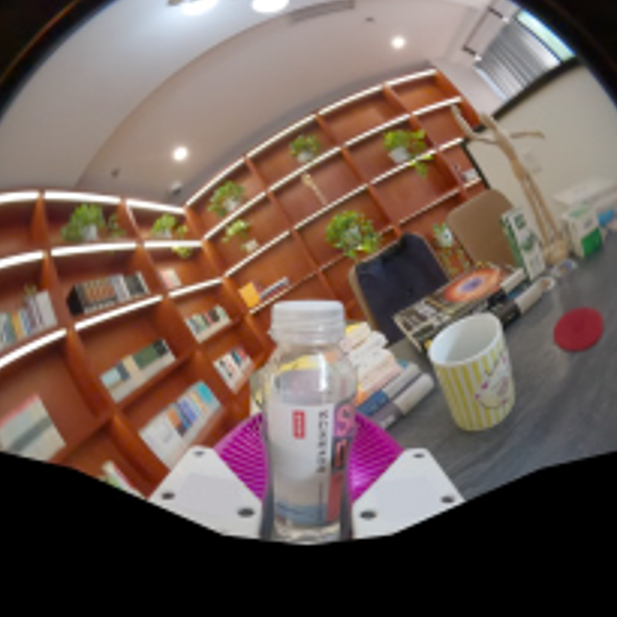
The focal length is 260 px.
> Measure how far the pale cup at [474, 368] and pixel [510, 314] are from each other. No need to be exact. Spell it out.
twenty-one centimetres
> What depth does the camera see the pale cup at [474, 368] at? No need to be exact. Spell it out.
eighteen centimetres
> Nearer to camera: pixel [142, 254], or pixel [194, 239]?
pixel [142, 254]
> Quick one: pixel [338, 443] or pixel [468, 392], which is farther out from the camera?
pixel [468, 392]
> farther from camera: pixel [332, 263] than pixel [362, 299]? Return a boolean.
true
